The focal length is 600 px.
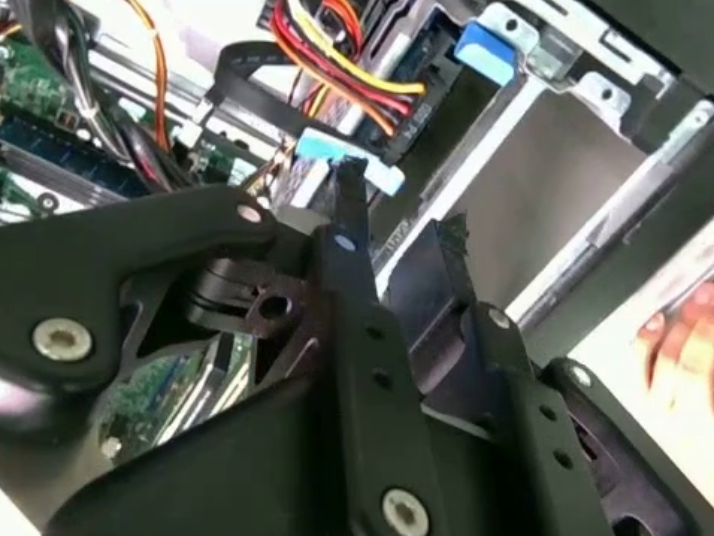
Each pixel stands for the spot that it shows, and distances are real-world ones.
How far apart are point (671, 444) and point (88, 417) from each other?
0.464 m

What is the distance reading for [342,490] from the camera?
64 millimetres

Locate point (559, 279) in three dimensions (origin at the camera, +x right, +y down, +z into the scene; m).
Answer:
(0.065, 0.004, 0.194)

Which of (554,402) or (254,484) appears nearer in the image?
(254,484)

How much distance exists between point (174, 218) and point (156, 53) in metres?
0.222

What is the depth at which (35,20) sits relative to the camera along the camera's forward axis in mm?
195

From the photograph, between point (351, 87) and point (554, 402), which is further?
point (351, 87)

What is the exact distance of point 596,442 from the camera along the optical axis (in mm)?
107

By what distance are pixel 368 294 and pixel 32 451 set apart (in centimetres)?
5.7

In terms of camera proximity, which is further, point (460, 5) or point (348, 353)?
point (460, 5)

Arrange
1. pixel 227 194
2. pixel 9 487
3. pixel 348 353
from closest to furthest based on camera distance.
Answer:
pixel 9 487
pixel 348 353
pixel 227 194

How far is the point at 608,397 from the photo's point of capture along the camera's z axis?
0.115 meters

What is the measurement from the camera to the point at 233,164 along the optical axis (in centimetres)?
33.5

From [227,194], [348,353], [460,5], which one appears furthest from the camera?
[460,5]

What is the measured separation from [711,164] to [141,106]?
26.6 centimetres

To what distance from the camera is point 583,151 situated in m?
0.237

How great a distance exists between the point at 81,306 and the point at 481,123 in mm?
138

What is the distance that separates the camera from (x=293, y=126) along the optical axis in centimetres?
16.8

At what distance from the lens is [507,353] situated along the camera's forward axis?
0.112 meters

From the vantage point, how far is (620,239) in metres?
0.180

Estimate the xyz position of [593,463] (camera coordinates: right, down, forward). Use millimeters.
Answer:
(42, 35, 107)

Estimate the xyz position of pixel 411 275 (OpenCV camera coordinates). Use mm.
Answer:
(13, 2, 147)

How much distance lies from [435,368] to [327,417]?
0.165 ft
